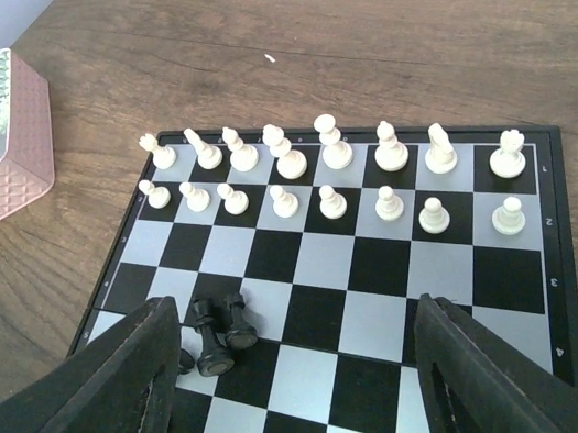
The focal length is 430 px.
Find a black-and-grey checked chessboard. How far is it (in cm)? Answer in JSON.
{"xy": [331, 289], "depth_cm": 23.6}
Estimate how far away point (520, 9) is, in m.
0.319
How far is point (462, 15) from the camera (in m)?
0.333
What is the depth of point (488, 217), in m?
0.230
